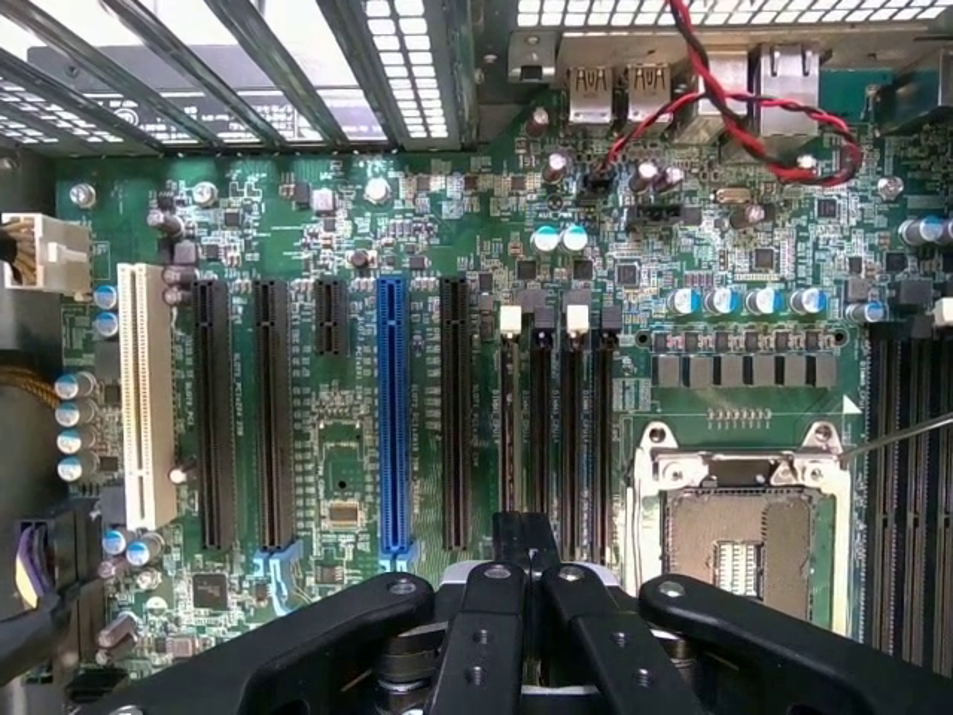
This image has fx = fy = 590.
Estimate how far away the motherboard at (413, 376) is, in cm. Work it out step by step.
Real size ≈ 26.9 cm
Endpoints: (81, 395), (869, 352)
Apparent size = √((869 − 81)² + (395 − 352)²) = 789 px
Distance = focal length × real size / apparent size = 590 × 26.9 / 789 = 20.1 cm
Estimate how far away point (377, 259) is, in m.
0.198
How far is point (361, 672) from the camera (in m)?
0.096
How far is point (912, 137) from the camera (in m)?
0.194
